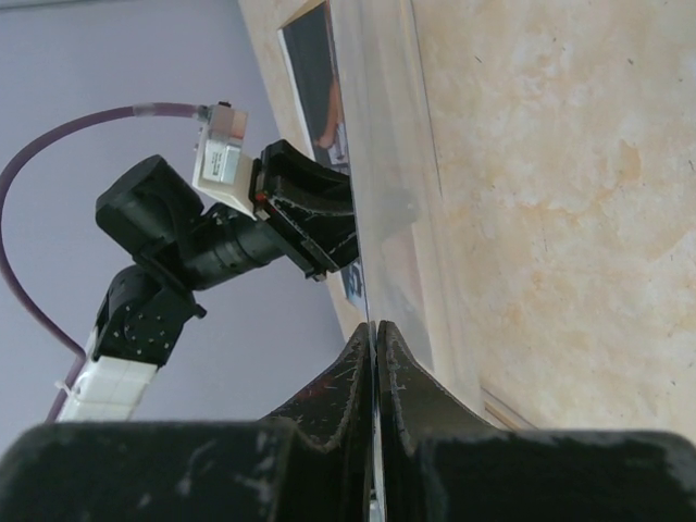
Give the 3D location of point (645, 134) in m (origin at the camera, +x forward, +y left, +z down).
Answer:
(0.207, -0.139, -0.059)

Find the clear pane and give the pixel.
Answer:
(359, 163)

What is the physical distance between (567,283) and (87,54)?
2.742 feet

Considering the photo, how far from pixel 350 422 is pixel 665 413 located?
0.830 feet

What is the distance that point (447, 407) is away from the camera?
8.0cm

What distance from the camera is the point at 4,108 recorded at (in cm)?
77.1

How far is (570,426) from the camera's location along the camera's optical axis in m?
0.330

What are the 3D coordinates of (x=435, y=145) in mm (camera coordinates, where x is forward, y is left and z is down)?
(382, -72, -95)

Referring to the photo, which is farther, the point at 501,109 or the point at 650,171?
the point at 501,109

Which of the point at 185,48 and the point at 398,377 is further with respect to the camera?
the point at 185,48

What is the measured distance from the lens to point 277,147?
392 mm

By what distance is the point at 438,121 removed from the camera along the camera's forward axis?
1.200ft

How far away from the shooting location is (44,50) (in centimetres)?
78.3

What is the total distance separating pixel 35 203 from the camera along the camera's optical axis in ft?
2.584

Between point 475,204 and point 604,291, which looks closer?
point 604,291

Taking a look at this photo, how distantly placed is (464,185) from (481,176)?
2.4 centimetres

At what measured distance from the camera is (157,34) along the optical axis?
32.64 inches

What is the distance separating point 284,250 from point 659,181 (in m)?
0.271
